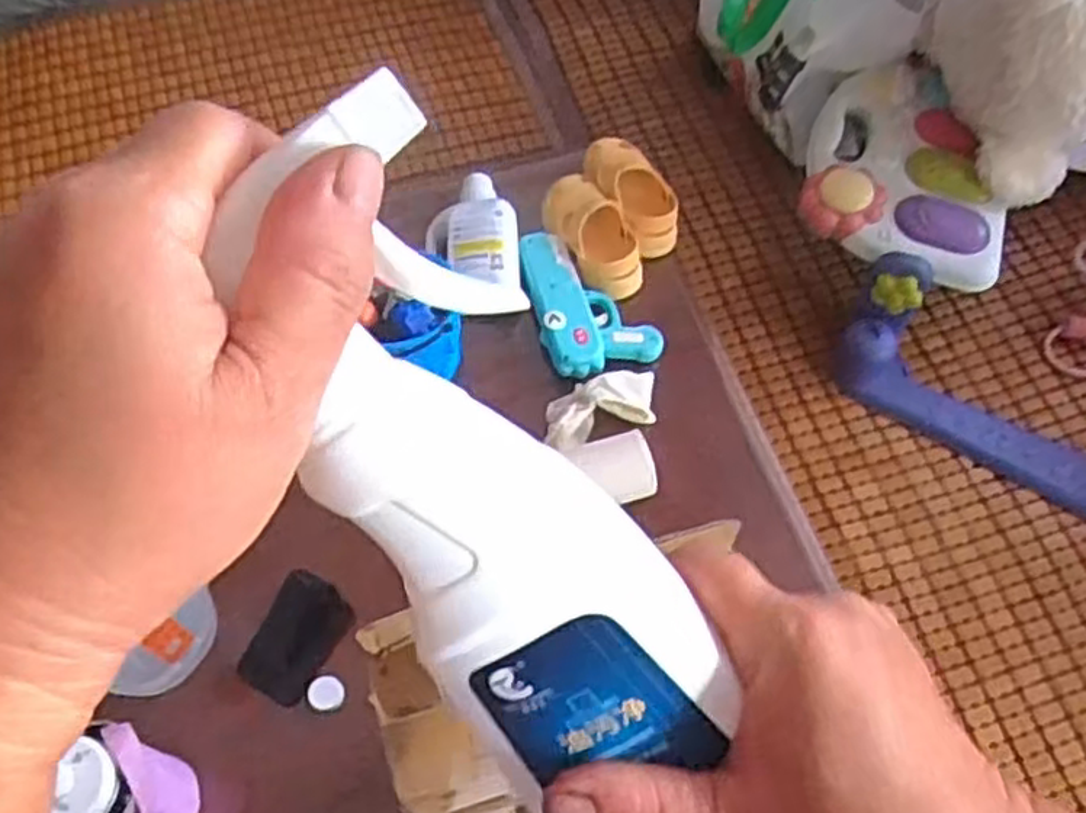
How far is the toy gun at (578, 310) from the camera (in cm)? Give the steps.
Endpoints: (519, 240), (655, 362)
Real size ≈ 20.4 cm
Apparent size = √((655 - 519)² + (362 - 240)²) = 183 px
Focal length ≈ 930 px
Depth = focal length · real size / apparent size = 930 · 20.4 / 183 = 103.7 cm
